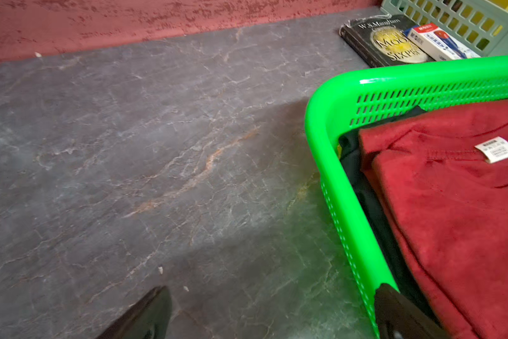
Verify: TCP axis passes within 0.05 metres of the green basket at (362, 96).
Nope
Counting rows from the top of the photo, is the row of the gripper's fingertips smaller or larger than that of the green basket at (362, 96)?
Larger
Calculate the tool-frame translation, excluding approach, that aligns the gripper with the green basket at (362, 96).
Right by 0.09 metres and up by 0.06 metres
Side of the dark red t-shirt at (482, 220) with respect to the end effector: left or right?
Right
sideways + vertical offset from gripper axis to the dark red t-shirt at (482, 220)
Right by 0.17 metres and down by 0.02 metres
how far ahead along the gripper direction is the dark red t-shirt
0.08 metres
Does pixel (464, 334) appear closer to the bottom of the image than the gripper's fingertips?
Yep
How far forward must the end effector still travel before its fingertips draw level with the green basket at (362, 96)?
0.15 metres
